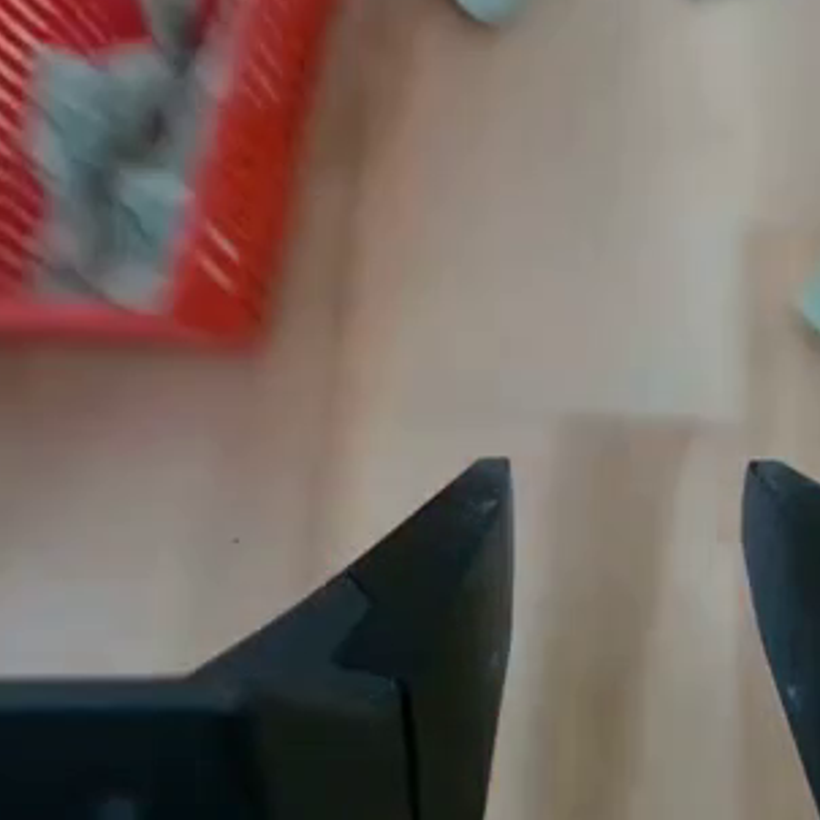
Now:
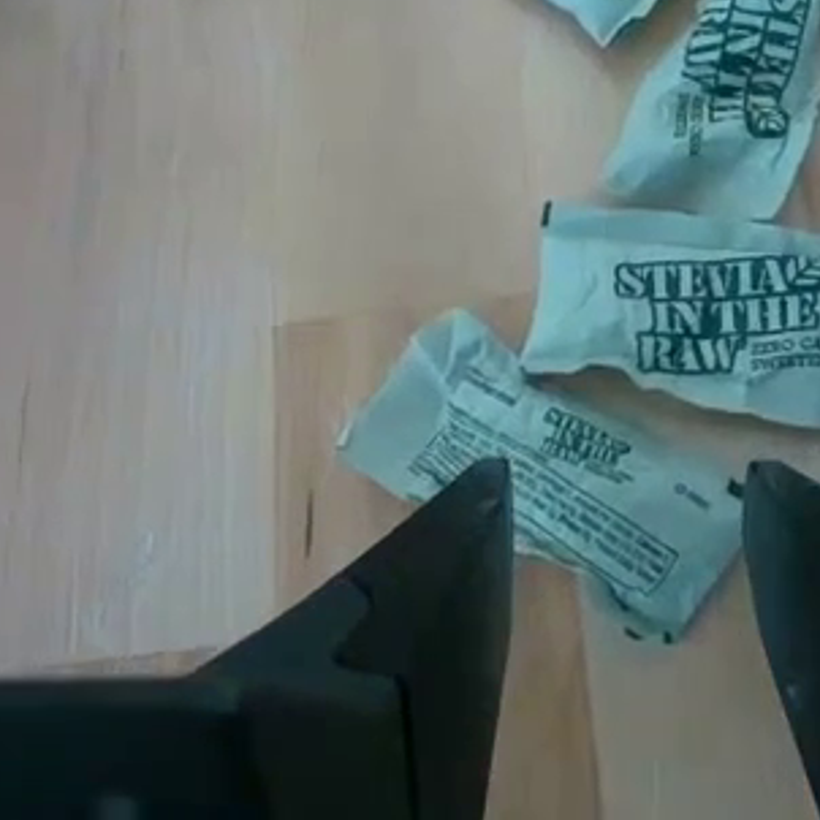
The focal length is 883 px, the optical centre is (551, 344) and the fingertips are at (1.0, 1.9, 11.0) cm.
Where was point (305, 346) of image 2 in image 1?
[763, 243]
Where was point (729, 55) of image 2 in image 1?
out of view
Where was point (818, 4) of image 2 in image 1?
out of view
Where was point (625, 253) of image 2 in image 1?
out of view
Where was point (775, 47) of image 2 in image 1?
out of view
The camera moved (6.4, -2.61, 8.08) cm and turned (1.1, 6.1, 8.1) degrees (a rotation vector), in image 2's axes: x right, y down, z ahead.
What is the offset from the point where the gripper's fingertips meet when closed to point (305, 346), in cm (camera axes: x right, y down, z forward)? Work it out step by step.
In image 1: (763, 243)
Lens distortion: small
Without the rotation = (763, 243) rotated by (-1.1, -6.1, -8.1) degrees = (651, 240)
Disparity in x = 651 - 305 = 346 px
Pixels from centre = 651 - 551 = 100 px
Depth = (focal length * move right - pixels from centre * move ahead) / disparity = (883 * 6.4 - 100 * 8.08) / 346 = (5651.2 - 808) / 346 = 4843.2 / 346 = 14.0 cm
Right of the camera = (x - centre x) * depth / focal length = (305 - 551) * 14.0 / 883 = -3.9 cm
Down from the camera = (y - centre y) * depth / focal length = (346 - 344) * 14.0 / 883 = 0.0 cm
From the fingertips = (right, down, depth) - fingertips = (-3.9, 0.0, 14.0) - (1.0, 1.9, 11.0) = (-4.9, -1.9, 3.0) cm
Between the fingers? no
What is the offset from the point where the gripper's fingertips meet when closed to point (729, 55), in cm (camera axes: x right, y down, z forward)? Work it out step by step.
In image 1: out of view, so can't triangulate
Estimated depth: about 14.2 cm
Right of the camera = (x - centre x) * depth / focal length = (729 - 551) * 14.2 / 883 = 2.9 cm
Down from the camera = (y - centre y) * depth / focal length = (55 - 344) * 14.2 / 883 = -4.6 cm
From the fingertips = (right, down, depth) - fingertips = (2.9, -4.6, 14.2) - (1.0, 1.9, 11.0) = (1.9, -6.5, 3.2) cm
Between the fingers? no
